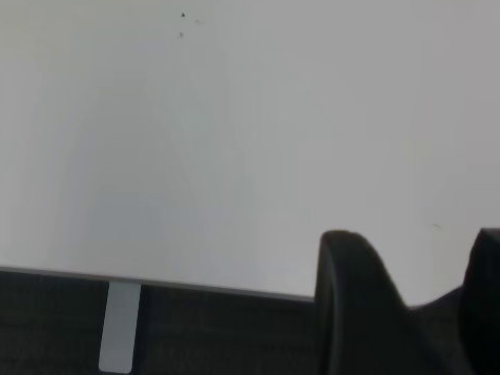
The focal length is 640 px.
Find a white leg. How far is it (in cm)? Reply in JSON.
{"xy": [116, 358], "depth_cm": 125.3}
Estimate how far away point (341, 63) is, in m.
0.542
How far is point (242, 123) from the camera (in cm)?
52.0
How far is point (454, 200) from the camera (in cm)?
48.9
